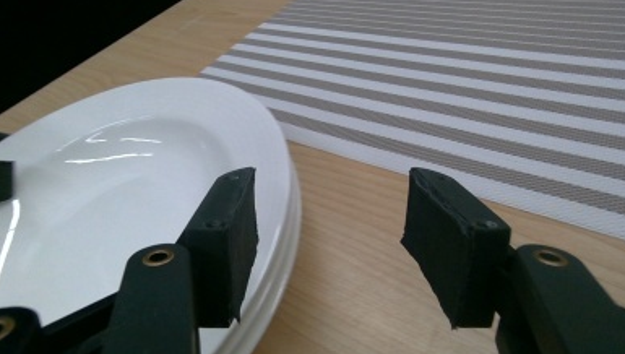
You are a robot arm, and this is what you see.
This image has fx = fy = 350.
how far away is the placemat at 486,77 from the point at 580,249
a: 393 millimetres
b: 140 millimetres
c: 659 millimetres
d: 235 millimetres
b

Give the depth of the placemat at 486,77 relative to the camera.
a: 382 millimetres
b: 256 millimetres
b

How far does the point at 374,291 lie from the point of view of this shot?
a: 359 millimetres
b: 167 millimetres
b

